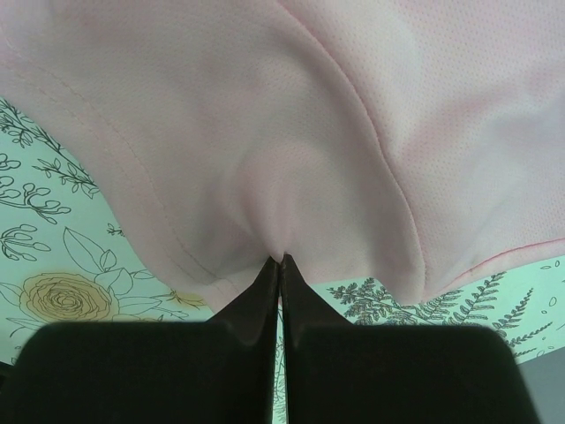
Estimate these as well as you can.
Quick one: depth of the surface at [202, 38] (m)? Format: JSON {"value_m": 0.093}
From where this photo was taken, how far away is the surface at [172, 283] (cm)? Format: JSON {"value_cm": 14.7}
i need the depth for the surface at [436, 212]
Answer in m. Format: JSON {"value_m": 0.126}
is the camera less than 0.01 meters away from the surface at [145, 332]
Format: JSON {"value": false}
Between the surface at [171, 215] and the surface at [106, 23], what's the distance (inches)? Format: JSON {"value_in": 2.5}
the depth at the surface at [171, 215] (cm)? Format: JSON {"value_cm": 13.0}
